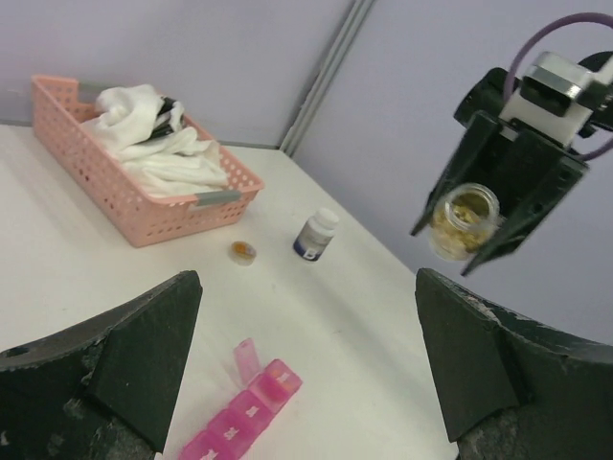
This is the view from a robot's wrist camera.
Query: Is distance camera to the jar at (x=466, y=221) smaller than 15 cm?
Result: Nope.
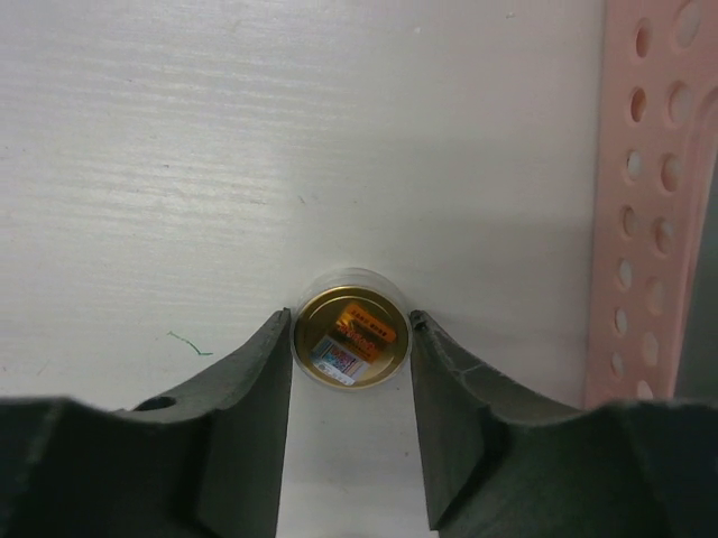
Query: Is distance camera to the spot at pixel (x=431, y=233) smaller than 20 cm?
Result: Yep.
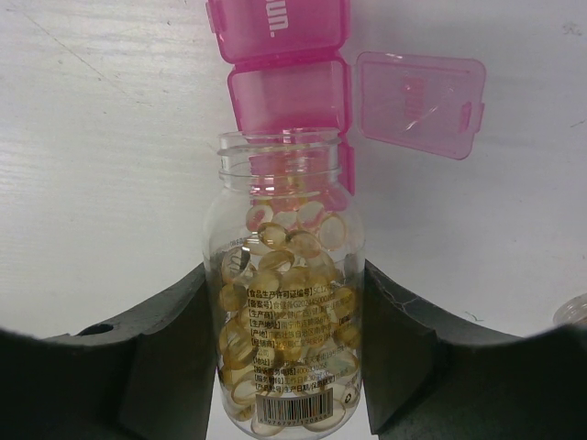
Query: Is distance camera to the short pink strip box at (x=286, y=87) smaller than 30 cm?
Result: Yep.
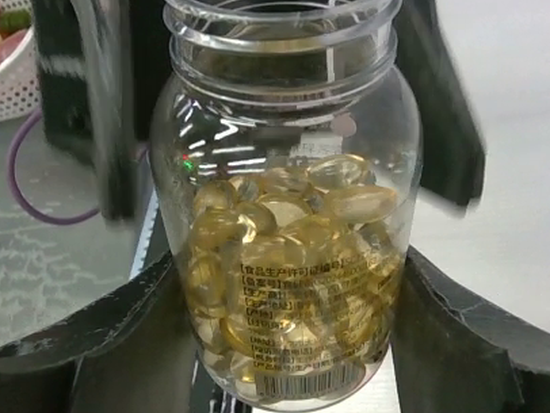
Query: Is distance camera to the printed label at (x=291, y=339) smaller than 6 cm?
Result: Nope.
